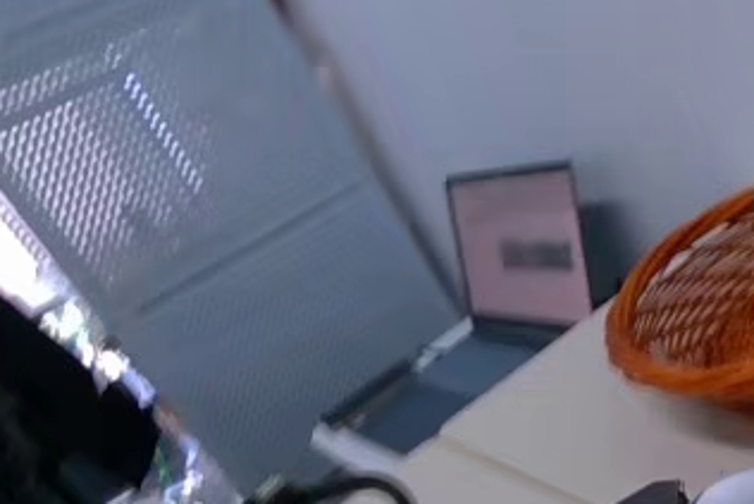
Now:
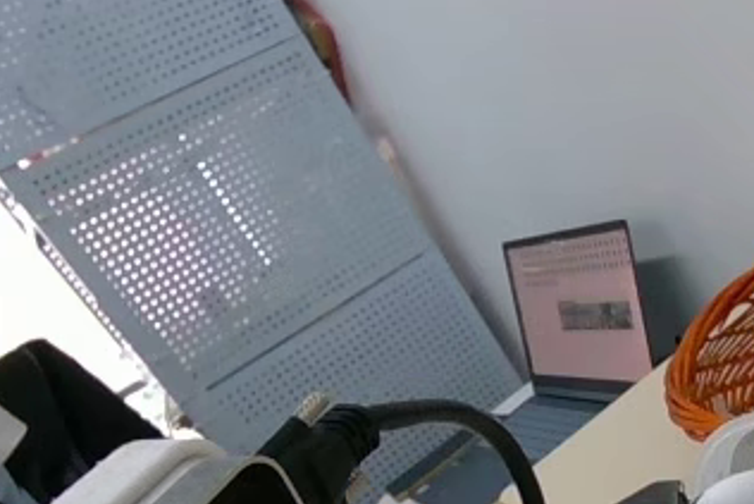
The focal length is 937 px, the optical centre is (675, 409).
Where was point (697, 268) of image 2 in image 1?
[640, 211]
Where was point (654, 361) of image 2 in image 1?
[594, 303]
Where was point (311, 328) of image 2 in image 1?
[244, 253]
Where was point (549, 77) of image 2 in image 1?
[496, 11]
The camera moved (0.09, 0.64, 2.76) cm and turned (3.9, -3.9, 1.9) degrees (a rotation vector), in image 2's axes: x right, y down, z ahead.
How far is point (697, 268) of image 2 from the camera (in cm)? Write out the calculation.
Same point in image 1: (640, 211)
Lens distortion: small
Corrected for the turn = (640, 211) rotated by (-3.9, 3.9, -1.9) degrees = (698, 277)
Parallax in y = 277 - 268 = 9 px, too small to triangulate
Depth by eye ≈ 103.1 cm
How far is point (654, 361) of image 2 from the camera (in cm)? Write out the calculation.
Same point in image 1: (594, 303)
Lens distortion: small
Corrected for the turn = (594, 303) rotated by (-3.9, 3.9, -1.9) degrees = (656, 369)
Parallax in y = 369 - 361 = 8 px, too small to triangulate
Depth by eye ≈ 101.6 cm
